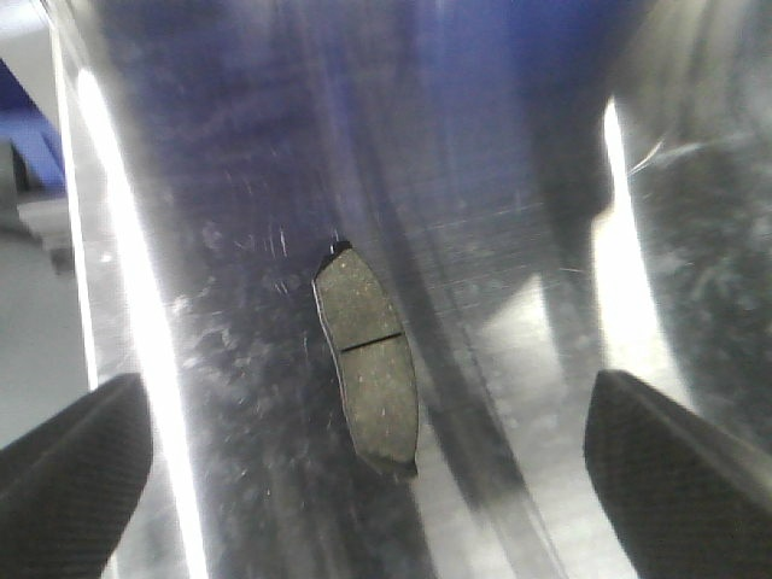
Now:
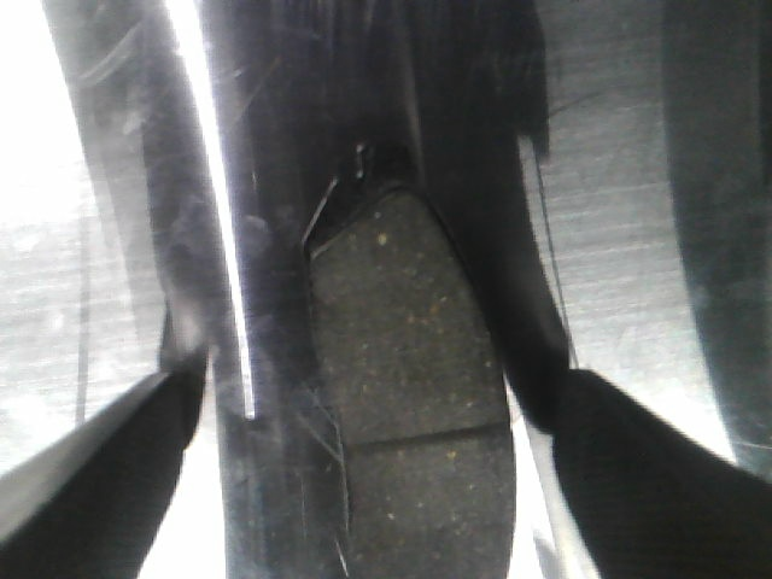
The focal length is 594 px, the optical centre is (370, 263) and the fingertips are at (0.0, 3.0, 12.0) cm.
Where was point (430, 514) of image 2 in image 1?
[377, 376]
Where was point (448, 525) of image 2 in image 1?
[386, 380]
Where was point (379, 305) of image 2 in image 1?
[345, 289]
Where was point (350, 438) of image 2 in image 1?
[339, 345]
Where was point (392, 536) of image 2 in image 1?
[363, 389]
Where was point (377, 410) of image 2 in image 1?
[349, 332]
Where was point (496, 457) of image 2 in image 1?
[400, 346]
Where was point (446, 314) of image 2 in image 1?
[371, 290]
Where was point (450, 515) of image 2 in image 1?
[386, 375]
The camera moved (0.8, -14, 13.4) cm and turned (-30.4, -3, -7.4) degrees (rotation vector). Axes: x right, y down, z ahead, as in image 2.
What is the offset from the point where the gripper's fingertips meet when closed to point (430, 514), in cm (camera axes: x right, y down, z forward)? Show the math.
Match in image 1: (377, 376)
Lens distortion: small
With the camera's turn undone = (377, 376) rotated by (30.4, 3, 7.4) degrees = (416, 54)
Shift in y = 54 - 514 = -460 px
Pixels from centre = 54 - 263 = -209 px
Depth = (focal length * move down - pixels from centre * move ahead) / shift = (594 * (-14) - (-209) * 13.4) / (-460) = (-8316 - (-2800.6)) / (-460) = -5515.4 / (-460) = 12.0 cm
Right of the camera = (x - centre x) * depth / focal length = (430 - 370) * 12.0 / 594 = 1.2 cm
Down from the camera = (y - centre y) * depth / focal length = (514 - 263) * 12.0 / 594 = 5.1 cm
Offset = (right, down, depth) - fingertips = (1.2, 5.1, 12.0) - (0.0, 3.0, 12.0) = (1.2, 2.1, 0.0) cm
Between the fingers? no
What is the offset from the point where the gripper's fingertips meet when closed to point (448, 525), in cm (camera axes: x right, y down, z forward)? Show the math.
Match in image 1: (386, 380)
Lens distortion: small
With the camera's turn undone = (386, 380) rotated by (30.4, 3, 7.4) degrees = (425, 60)
Shift in y = 60 - 525 = -465 px
Pixels from centre = 60 - 263 = -203 px
Depth = (focal length * move down - pixels from centre * move ahead) / shift = (594 * (-14) - (-203) * 13.4) / (-465) = (-8316 - (-2720.2)) / (-465) = -5595.8 / (-465) = 12.0 cm
Right of the camera = (x - centre x) * depth / focal length = (448 - 370) * 12.0 / 594 = 1.6 cm
Down from the camera = (y - centre y) * depth / focal length = (525 - 263) * 12.0 / 594 = 5.3 cm
Offset = (right, down, depth) - fingertips = (1.6, 5.3, 12.0) - (0.0, 3.0, 12.0) = (1.6, 2.3, 0.0) cm
Between the fingers? no
